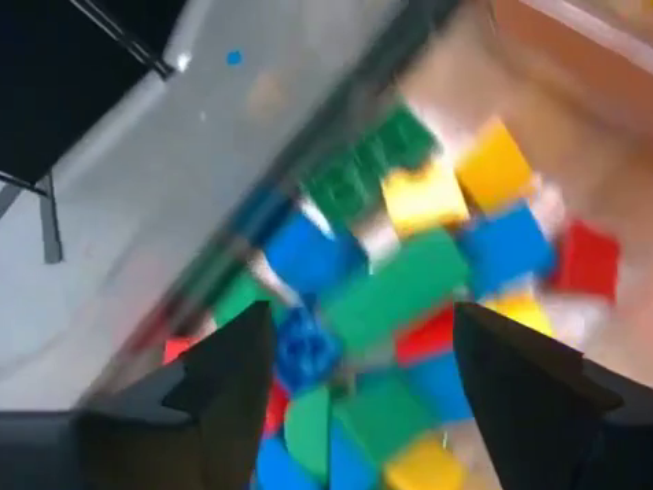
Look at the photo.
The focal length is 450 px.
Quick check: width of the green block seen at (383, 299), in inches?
Roughly 1 in.
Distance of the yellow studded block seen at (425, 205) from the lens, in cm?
Roughly 19 cm.
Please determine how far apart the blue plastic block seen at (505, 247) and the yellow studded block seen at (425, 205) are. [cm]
Roughly 4 cm.
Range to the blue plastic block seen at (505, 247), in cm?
Roughly 18 cm.
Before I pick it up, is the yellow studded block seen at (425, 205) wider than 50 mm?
No.
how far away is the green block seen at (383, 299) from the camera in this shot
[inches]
Roughly 7 in.
